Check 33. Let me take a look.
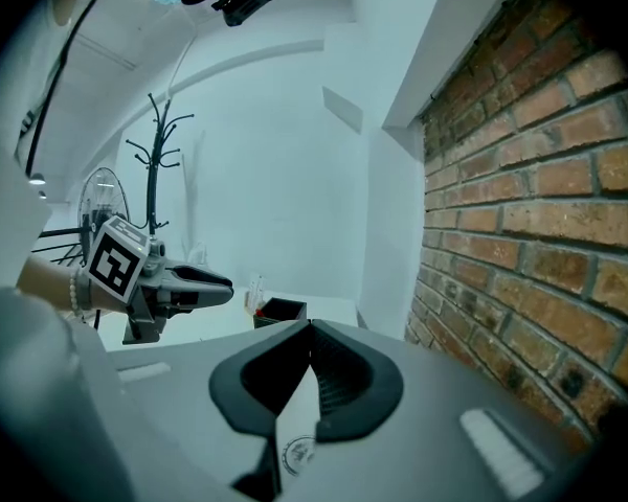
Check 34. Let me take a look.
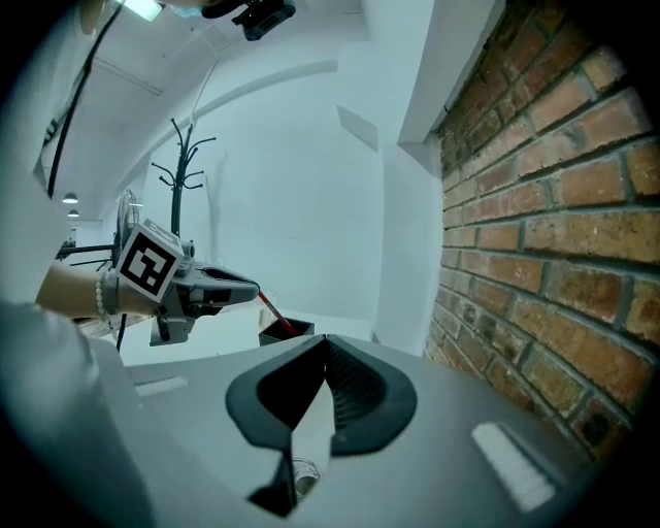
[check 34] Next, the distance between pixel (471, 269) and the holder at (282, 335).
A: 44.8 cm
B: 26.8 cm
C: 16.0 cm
A
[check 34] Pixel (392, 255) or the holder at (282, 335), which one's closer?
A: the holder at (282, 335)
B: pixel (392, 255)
A
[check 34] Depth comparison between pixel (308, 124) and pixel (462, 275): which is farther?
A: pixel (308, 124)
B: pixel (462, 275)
A
